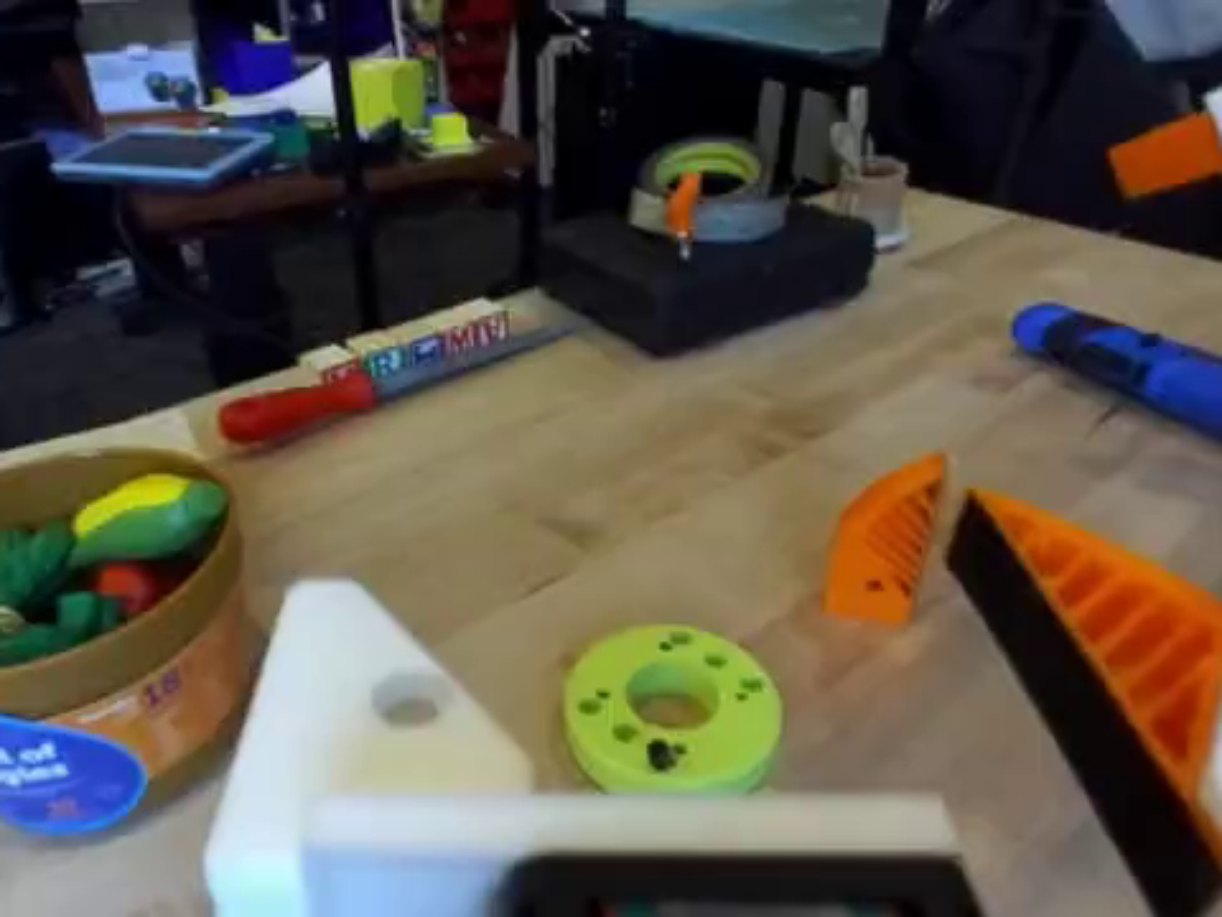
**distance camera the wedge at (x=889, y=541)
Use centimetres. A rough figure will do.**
42 cm

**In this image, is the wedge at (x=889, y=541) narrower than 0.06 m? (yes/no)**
Yes

